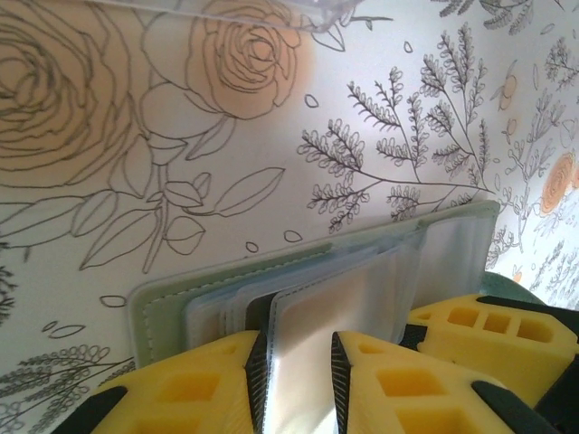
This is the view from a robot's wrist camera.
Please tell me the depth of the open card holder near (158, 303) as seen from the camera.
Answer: 3.3 inches
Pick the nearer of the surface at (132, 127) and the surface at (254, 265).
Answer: The surface at (132, 127)
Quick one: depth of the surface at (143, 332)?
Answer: 3.3 inches
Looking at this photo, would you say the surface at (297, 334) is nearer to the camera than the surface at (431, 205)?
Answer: Yes
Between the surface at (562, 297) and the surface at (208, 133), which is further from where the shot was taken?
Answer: The surface at (562, 297)
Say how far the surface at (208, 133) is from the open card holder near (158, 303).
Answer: 1.6 inches
